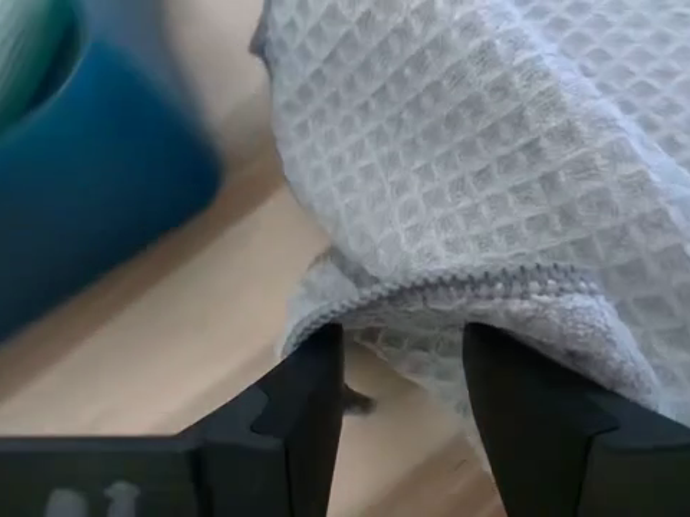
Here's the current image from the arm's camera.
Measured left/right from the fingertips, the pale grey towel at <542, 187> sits three centimetres right.
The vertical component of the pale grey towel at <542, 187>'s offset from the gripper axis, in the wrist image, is four centimetres up.
